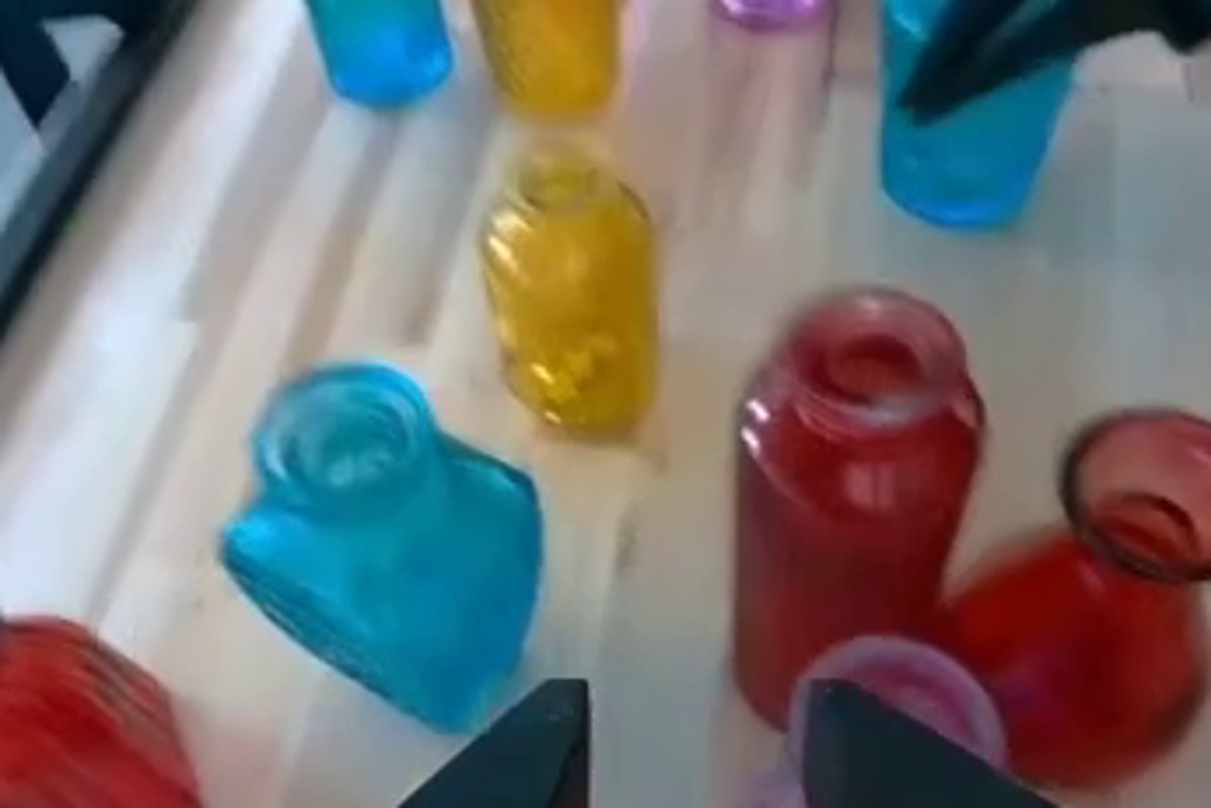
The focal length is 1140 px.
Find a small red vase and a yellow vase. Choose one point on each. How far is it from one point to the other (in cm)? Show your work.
Small red vase: at (61, 753), depth ~ 31.0 cm
Yellow vase: at (568, 246), depth ~ 36.6 cm
Difference in the image plane ~ 20.6 cm
Depth difference = 36.6 - 31.0 = 5.6 cm
Total distance = sqrt(difference in the image plane**2 + depth difference**2) = sqrt(20.6**2 + 5.6**2) = 21.3 cm
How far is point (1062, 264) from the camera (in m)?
0.399
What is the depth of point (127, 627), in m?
0.402
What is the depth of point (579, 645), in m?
0.384
